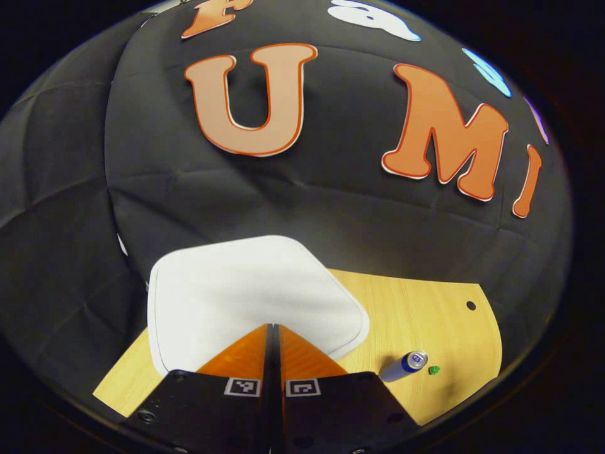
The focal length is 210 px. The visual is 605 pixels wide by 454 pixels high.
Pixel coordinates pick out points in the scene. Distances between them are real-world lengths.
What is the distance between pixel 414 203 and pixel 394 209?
0.059 metres

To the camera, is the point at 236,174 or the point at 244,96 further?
the point at 236,174

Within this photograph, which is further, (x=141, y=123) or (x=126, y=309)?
(x=126, y=309)

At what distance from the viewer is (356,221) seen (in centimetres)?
54.6

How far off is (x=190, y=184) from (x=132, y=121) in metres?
0.322

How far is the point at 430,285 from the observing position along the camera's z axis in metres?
0.635

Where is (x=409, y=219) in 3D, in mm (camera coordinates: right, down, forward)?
(296, -25, 503)

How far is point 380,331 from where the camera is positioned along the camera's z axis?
18.08 inches

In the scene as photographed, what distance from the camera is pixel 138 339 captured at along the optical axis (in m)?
0.297

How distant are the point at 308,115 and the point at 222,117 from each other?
21.2 centimetres

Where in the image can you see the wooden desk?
(422, 315)

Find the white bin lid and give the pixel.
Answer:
[246,291]

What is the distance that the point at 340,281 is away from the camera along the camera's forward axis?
64.1 cm

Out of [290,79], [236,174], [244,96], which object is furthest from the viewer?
[236,174]

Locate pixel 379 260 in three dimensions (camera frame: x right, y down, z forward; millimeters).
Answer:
(260, 122, 633)

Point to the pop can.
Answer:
[404,366]

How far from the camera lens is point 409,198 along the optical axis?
18.23 inches

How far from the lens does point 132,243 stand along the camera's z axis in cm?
57.8

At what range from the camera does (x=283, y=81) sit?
1.022 feet

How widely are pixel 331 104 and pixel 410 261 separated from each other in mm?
575
